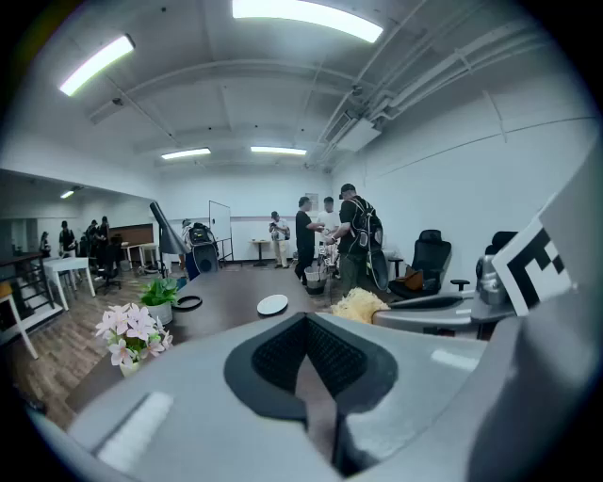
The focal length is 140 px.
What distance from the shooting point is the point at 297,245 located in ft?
7.740

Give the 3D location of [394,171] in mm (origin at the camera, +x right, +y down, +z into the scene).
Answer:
(1512, -1204, 1984)

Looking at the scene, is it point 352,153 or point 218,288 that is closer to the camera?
point 218,288

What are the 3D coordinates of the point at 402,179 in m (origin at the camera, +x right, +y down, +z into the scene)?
(1.556, -1.015, 1.852)

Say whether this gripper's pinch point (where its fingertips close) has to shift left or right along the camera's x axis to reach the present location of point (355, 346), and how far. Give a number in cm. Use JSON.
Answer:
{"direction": "right", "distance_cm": 1.7}

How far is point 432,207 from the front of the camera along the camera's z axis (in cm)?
143.6

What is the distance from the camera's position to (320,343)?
0.273 ft

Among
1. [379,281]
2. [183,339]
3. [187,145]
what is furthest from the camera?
[187,145]

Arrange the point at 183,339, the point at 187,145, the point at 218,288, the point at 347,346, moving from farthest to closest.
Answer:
the point at 187,145 → the point at 218,288 → the point at 183,339 → the point at 347,346

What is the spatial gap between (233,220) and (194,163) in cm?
196.1

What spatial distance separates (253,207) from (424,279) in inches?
158.57

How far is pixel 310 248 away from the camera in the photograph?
233.5 centimetres

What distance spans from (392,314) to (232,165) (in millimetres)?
4641

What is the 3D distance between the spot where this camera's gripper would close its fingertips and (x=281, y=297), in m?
0.621

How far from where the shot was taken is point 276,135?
2.746 meters

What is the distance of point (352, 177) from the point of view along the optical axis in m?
3.207

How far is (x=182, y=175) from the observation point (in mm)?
3173

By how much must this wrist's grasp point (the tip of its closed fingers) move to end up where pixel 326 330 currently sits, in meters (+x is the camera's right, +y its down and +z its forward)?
(0.006, 0.000, -0.031)

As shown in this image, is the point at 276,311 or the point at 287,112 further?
the point at 287,112

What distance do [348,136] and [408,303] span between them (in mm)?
2949

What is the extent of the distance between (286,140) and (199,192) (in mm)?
2777

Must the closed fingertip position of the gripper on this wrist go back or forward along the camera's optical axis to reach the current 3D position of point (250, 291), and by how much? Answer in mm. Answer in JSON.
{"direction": "forward", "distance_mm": 654}

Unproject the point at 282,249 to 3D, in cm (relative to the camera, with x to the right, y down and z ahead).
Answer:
(-53.1, 14.9, 361.4)

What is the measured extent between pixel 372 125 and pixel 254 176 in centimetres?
317.6

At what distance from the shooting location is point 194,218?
11.312 feet

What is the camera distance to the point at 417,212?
66.17 inches
